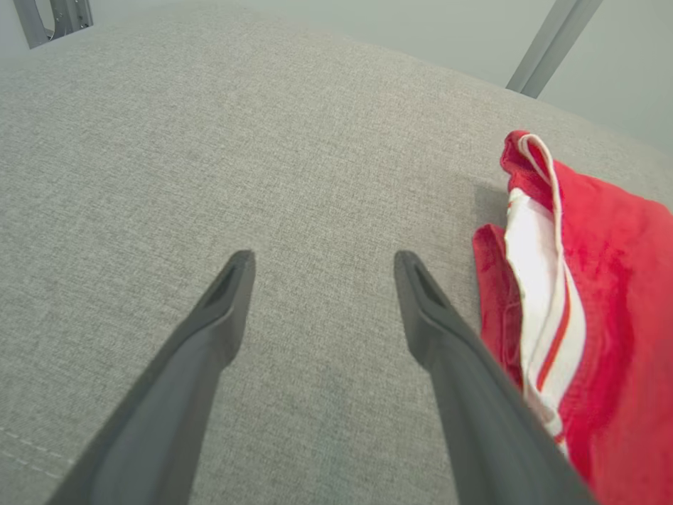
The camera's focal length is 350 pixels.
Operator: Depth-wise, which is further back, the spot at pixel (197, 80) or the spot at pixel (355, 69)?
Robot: The spot at pixel (355, 69).
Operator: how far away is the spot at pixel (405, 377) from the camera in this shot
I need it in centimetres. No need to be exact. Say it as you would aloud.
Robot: Fifteen centimetres.
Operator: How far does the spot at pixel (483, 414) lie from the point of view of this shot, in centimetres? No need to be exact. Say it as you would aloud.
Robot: Six centimetres.
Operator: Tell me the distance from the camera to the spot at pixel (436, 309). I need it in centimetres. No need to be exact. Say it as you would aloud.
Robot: Eight centimetres.
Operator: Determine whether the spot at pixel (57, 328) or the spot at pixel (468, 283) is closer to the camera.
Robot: The spot at pixel (57, 328).
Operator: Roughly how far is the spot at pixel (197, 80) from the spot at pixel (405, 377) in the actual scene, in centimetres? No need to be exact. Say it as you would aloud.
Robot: Twenty-five centimetres.
